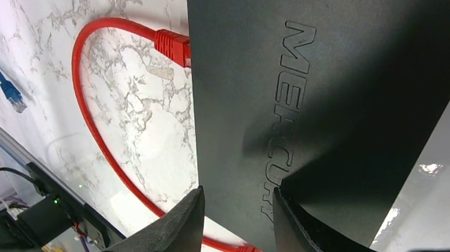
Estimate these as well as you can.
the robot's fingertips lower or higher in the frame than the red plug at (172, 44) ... lower
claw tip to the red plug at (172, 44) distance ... 8 centimetres
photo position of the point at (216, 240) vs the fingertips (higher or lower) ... lower
